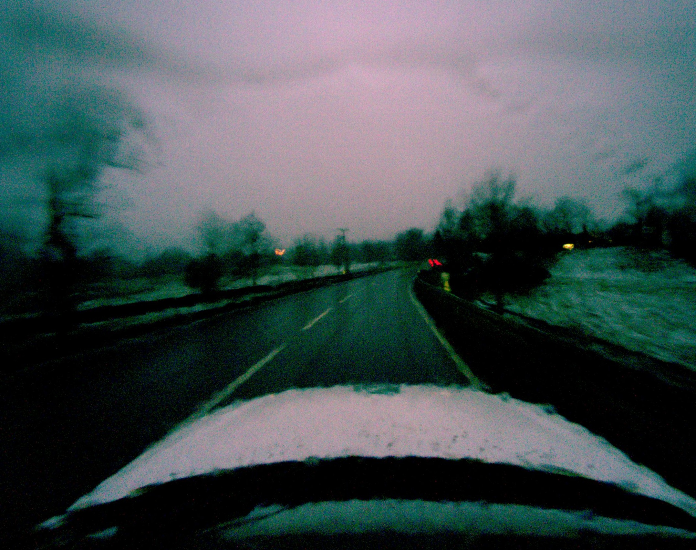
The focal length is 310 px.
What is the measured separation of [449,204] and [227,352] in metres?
32.5

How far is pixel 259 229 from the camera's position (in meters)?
56.2

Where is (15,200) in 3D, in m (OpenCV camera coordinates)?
(-21.13, -4.72, 21.66)

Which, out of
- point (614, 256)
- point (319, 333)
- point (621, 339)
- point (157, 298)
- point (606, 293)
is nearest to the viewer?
point (319, 333)

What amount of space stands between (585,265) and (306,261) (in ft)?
139

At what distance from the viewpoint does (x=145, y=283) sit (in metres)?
8.03

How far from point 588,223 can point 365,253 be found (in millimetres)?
41789

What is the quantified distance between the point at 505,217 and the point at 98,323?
19.9 metres

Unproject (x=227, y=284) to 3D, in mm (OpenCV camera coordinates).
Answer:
(-8253, 591, 22469)

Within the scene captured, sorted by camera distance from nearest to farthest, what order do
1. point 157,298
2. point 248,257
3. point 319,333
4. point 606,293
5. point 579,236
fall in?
point 319,333 → point 157,298 → point 248,257 → point 606,293 → point 579,236

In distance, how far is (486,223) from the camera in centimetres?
1968

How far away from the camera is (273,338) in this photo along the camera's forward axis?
6.99m

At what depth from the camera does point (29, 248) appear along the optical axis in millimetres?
22579

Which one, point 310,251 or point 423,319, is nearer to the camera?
point 423,319

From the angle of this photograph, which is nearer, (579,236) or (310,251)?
(310,251)

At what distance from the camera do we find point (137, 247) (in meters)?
25.3

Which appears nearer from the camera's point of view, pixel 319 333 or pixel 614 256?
pixel 319 333

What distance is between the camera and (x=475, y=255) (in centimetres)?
1912

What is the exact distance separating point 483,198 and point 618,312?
13936 mm

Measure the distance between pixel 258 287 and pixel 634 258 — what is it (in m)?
51.2

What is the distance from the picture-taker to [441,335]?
6939mm

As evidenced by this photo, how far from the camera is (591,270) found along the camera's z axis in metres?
44.4

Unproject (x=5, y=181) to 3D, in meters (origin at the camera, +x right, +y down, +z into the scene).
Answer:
(-21.27, -5.80, 21.20)
